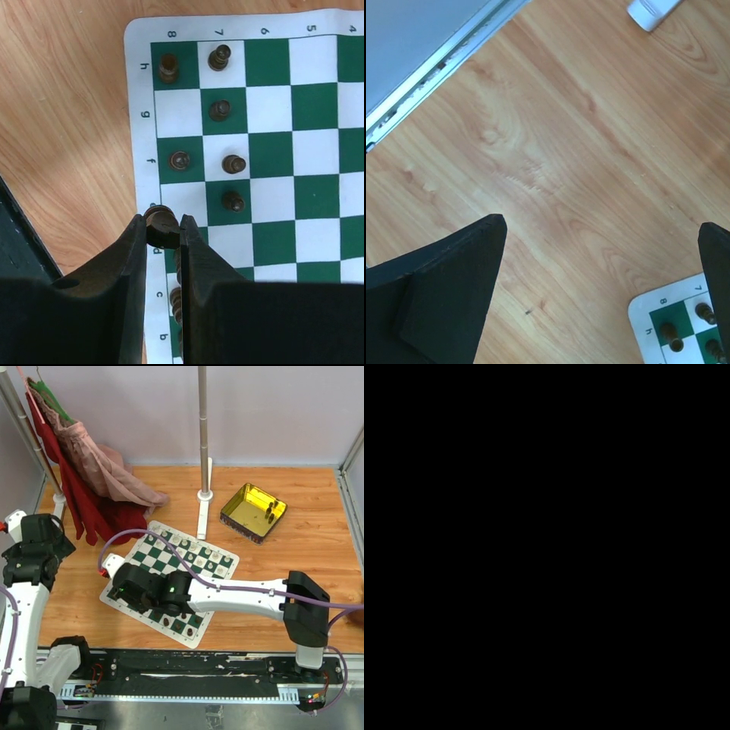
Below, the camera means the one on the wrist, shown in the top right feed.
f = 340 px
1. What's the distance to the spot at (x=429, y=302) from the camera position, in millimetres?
The camera is 93 millimetres from the spot at (x=429, y=302).
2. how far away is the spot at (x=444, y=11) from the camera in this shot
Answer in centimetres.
That's 34.6 centimetres.
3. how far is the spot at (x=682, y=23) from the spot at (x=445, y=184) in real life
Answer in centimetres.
Roughly 27.9 centimetres.
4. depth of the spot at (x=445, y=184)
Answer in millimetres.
Roughly 337 millimetres.
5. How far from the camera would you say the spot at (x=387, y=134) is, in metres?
It's roughly 0.342 metres from the lens.
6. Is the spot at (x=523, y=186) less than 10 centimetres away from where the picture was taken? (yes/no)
No.
